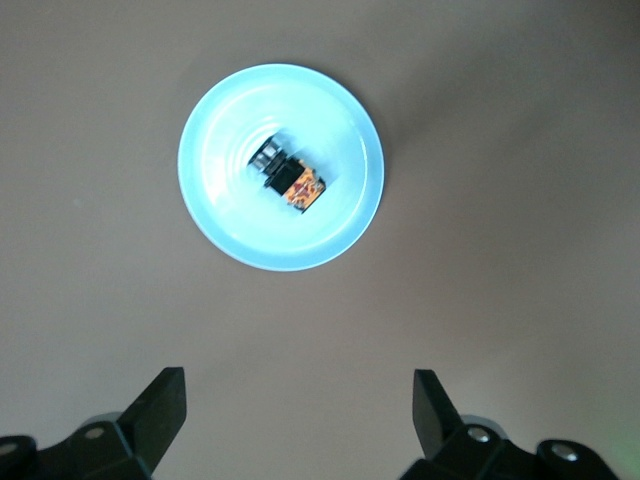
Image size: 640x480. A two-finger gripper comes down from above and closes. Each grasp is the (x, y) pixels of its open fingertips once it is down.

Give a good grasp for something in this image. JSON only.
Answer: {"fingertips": [[268, 197], [308, 149]]}

